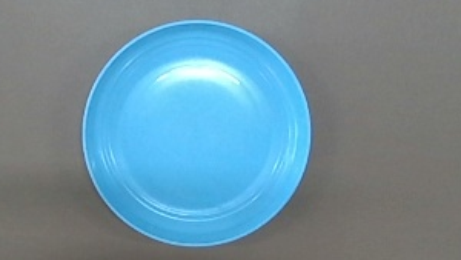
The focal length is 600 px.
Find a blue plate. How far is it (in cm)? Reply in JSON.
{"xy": [197, 130], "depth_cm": 53.3}
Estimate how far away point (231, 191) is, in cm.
53.8
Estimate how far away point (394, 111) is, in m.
0.539
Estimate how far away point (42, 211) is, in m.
0.545
